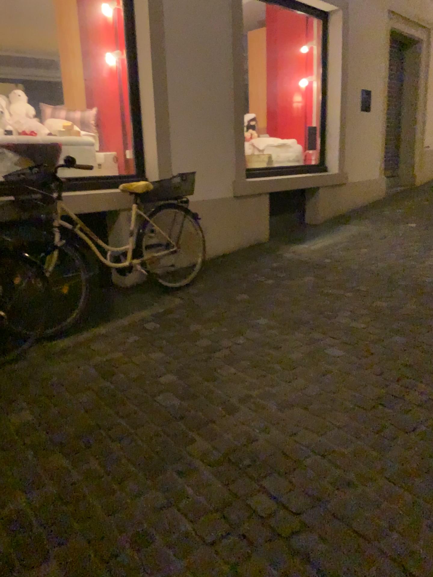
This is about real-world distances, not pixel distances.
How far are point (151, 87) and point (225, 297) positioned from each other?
1864 mm

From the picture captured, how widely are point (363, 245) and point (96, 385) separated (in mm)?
3312

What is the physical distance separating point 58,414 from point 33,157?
1.88 metres

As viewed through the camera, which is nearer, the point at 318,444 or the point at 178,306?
the point at 318,444

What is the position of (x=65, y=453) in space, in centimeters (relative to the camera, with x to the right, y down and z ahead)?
(-65, 74, 208)

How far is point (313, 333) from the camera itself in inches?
121

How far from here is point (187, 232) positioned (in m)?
4.45

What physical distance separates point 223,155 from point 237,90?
2.11ft

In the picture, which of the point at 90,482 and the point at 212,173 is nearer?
the point at 90,482

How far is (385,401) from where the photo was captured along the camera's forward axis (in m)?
2.33

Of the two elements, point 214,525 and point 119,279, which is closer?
point 214,525

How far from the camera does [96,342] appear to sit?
3.11 metres

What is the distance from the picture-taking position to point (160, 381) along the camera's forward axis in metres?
2.61

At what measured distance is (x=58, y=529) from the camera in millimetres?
1700

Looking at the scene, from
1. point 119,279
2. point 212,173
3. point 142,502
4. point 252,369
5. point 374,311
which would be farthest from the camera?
point 212,173

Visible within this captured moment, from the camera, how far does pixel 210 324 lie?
3.27 metres

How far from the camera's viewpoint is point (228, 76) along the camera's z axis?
4.60 m

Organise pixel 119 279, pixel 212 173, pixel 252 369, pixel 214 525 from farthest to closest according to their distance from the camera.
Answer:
pixel 212 173, pixel 119 279, pixel 252 369, pixel 214 525

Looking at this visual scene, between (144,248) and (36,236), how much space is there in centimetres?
144

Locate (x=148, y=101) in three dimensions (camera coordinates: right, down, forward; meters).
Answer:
(-0.56, -1.51, 4.04)

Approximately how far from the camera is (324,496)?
178 cm

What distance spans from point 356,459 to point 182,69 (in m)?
3.51

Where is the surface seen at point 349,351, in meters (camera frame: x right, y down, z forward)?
(0.78, 0.41, 2.82)
